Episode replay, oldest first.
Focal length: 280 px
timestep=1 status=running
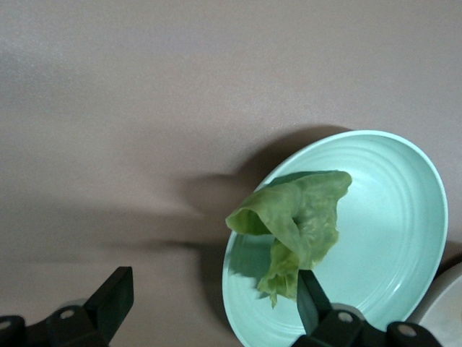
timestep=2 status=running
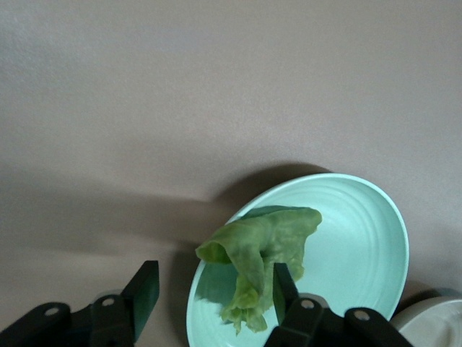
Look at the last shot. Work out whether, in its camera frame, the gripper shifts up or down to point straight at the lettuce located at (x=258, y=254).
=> up
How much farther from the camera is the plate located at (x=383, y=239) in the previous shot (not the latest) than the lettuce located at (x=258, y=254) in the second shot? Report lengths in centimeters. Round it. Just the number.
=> 8
